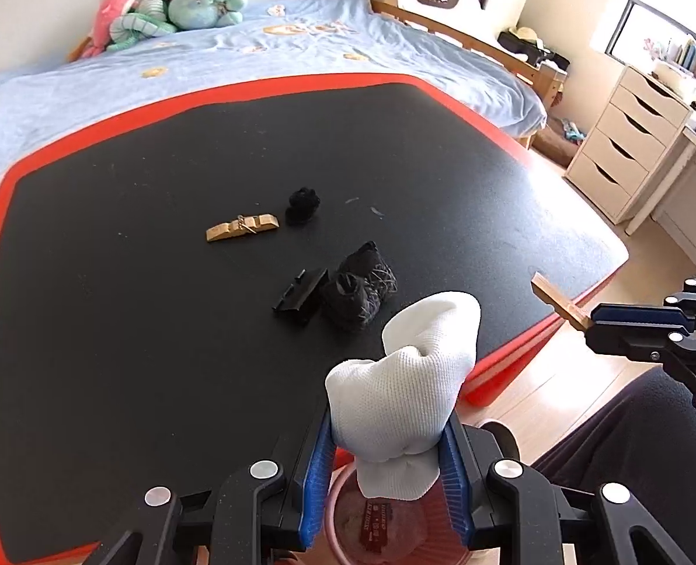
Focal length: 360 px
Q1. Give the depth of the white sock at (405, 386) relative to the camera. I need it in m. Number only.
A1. 0.086

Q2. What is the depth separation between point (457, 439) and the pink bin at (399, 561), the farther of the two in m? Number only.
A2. 0.375

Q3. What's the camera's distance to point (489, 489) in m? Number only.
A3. 0.066

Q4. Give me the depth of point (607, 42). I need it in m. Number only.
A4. 1.415

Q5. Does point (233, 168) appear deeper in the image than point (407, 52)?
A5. No.

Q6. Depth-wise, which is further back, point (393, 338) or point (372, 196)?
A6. point (372, 196)

